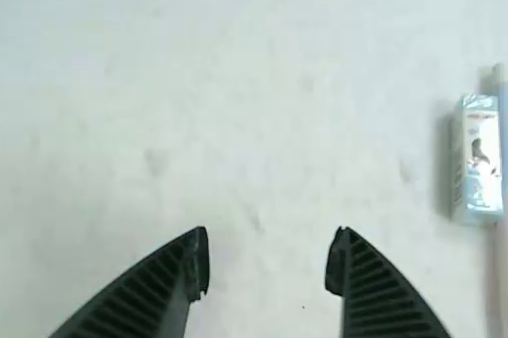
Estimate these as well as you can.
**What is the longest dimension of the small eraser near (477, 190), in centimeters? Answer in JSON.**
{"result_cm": 6.0}

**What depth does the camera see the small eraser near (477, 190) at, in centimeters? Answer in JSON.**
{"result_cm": 18.7}

